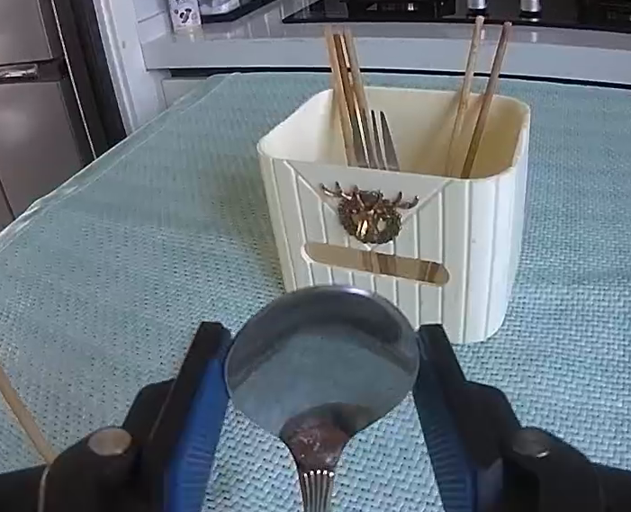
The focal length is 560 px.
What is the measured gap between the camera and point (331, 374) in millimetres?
113

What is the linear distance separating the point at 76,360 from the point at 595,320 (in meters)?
0.371

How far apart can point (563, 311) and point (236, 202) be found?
1.061 feet

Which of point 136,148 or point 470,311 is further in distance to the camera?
point 136,148

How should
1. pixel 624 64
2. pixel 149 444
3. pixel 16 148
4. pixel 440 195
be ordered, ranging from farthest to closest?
pixel 16 148 > pixel 624 64 > pixel 440 195 > pixel 149 444

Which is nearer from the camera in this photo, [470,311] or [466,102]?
[470,311]

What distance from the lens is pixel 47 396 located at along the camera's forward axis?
0.354 m

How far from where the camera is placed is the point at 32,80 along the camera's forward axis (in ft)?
3.344

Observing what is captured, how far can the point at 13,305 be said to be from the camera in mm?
442

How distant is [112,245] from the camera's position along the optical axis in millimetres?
501

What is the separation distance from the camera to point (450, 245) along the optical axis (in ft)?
1.005

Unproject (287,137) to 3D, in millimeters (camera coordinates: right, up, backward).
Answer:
(-19, 80, -370)

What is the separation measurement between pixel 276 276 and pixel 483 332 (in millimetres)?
171

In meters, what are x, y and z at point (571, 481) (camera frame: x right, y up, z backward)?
(0.037, -0.034, -0.071)

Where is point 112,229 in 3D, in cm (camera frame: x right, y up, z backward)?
(-20.0, 2.3, -52.4)

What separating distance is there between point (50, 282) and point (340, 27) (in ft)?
1.946

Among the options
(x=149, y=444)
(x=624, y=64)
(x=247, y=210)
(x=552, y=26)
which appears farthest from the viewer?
(x=552, y=26)

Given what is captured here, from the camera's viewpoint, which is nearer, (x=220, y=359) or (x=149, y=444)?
(x=149, y=444)

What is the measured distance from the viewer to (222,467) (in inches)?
11.79

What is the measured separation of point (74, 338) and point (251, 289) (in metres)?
0.146

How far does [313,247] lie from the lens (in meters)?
0.356

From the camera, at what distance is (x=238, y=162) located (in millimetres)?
612

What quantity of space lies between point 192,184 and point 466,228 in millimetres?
362
